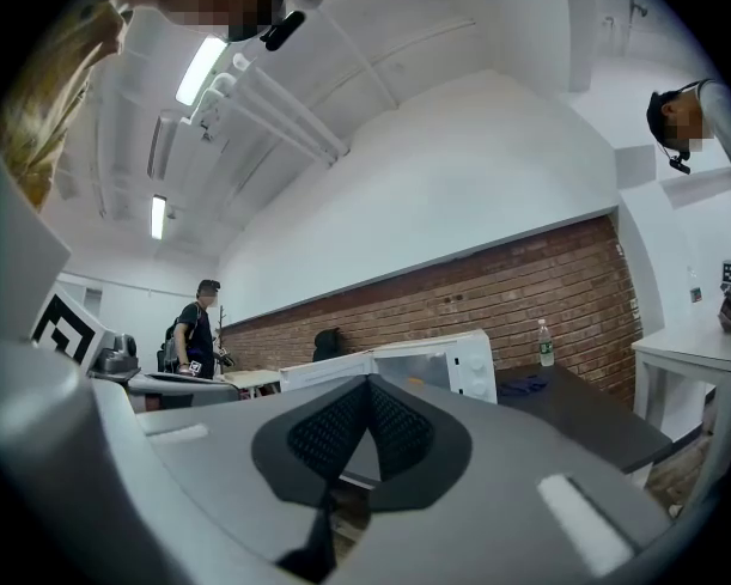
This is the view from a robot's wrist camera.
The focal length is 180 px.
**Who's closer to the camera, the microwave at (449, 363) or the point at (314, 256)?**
The nearer one is the microwave at (449, 363).

